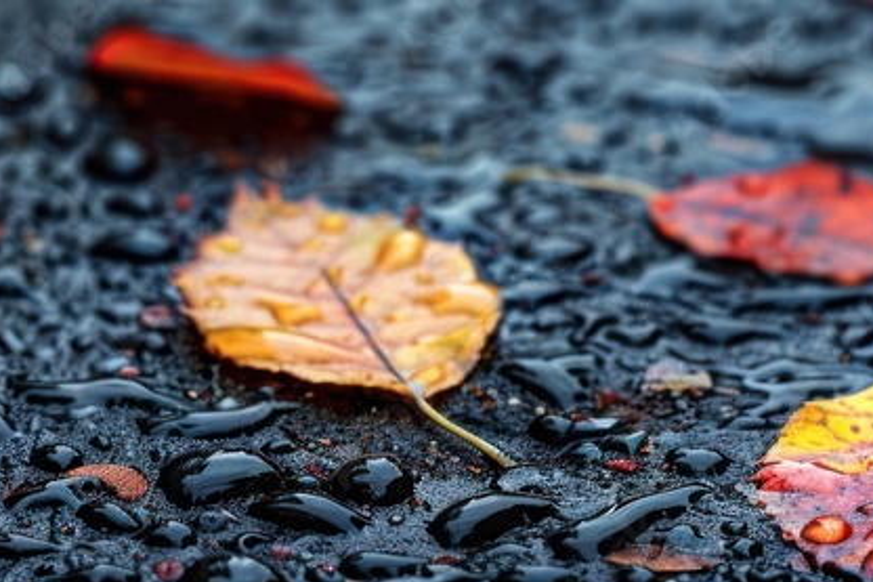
What depth would a depth sensor at the camera report for the surface at (x=196, y=341), in centimetres?
I'd say 29.2 cm.
Please tell me the depth of the autumn leaf at (x=781, y=219) as seen from the camera. Report lengths in centimetres.
Around 31.4 cm.
Depth to the surface at (x=466, y=93), please. Report lengths in centimetres.
35.6 cm, roughly.
how far away is the yellow leaf at (x=338, y=301) from the camera in this shot
Report lengths in centimetres.
That's 28.5 cm.
Tell me the distance from the camera to the surface at (x=811, y=526). Report lengths in centimetres.
It's about 25.4 cm away.
Find the depth of the surface at (x=364, y=301). Report lengths in centimetres.
Looks like 28.5 cm.
The yellow leaf at (x=338, y=301) from the autumn leaf at (x=781, y=219), distance, in centimetres?
Looks like 8.0 cm.
